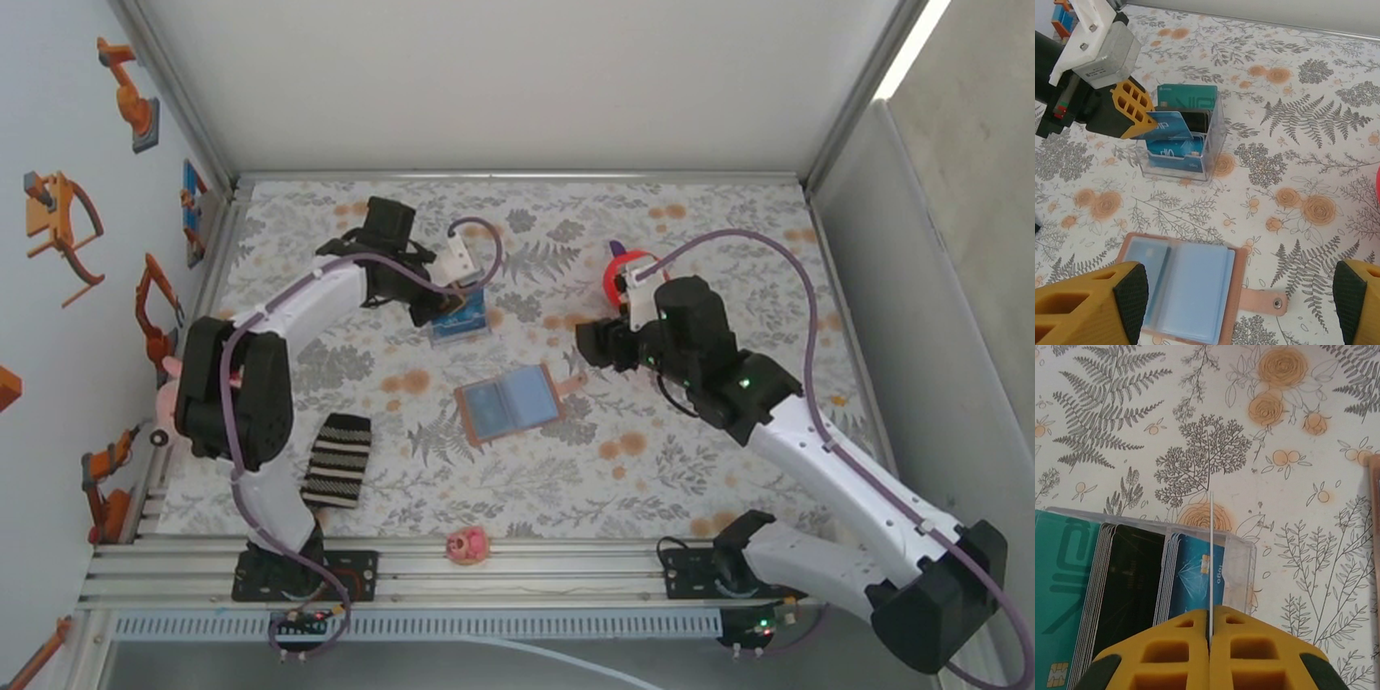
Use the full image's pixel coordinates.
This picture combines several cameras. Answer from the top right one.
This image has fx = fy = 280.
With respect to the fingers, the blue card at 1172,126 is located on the left.
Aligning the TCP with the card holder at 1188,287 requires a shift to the left.
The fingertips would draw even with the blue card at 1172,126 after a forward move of 26 centimeters.
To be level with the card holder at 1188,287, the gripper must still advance 15 centimeters.
